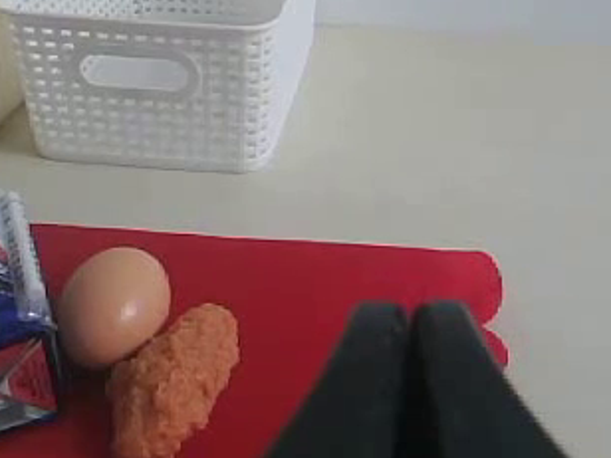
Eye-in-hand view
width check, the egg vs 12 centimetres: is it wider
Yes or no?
no

